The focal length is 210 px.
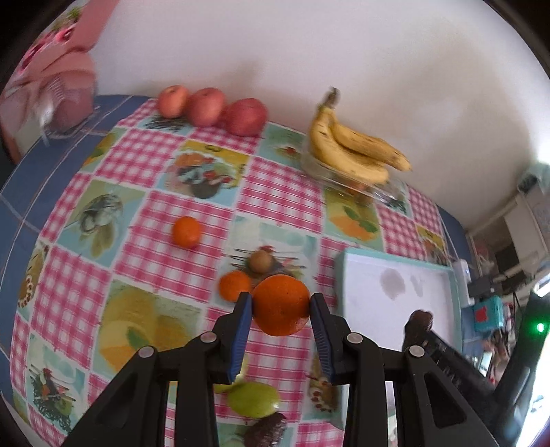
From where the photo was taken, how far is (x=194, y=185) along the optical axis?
0.266 meters

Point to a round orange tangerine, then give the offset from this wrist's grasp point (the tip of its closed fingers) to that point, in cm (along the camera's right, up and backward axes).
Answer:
[281, 304], offset (0.2, -0.1, 1.4)

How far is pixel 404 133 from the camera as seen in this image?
35.9cm

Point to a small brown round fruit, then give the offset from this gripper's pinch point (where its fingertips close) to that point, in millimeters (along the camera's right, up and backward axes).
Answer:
(260, 260), offset (-19, 14, -101)

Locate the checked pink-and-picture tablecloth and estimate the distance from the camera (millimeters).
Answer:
(144, 155), 262 millimeters

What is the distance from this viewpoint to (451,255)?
0.407m

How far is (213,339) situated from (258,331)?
15.4 cm

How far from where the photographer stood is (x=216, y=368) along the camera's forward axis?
6.2cm

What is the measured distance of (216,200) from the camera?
0.267 metres

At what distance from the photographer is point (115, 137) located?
259 mm

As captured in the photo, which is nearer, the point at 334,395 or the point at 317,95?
the point at 334,395

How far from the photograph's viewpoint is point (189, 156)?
28.5cm

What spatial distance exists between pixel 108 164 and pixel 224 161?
197 mm

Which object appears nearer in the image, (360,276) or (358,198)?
(360,276)

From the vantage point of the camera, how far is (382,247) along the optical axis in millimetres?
317

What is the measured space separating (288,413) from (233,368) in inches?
7.32

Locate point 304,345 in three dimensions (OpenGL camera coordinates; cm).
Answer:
(3.0, -11.8, -22.2)

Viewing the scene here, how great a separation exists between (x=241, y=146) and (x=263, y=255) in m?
0.212

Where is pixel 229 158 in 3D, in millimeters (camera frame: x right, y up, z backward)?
(-77, 132, -308)

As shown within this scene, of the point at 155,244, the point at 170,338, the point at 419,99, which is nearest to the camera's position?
the point at 170,338
